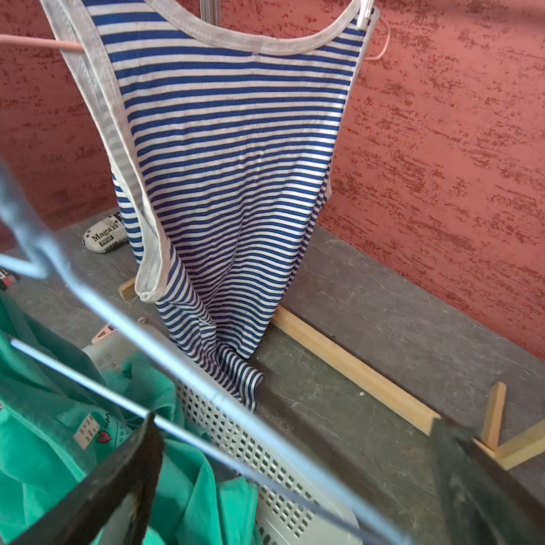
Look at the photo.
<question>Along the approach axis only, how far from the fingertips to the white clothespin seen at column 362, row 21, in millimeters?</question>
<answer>Looking down the gripper's axis, the fingertips are behind the white clothespin seen at column 362, row 21 by 339 millimeters.</answer>
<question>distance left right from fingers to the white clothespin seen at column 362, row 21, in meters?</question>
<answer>The left-right offset of the white clothespin seen at column 362, row 21 with respect to the end effector is 0.072 meters to the right.</answer>
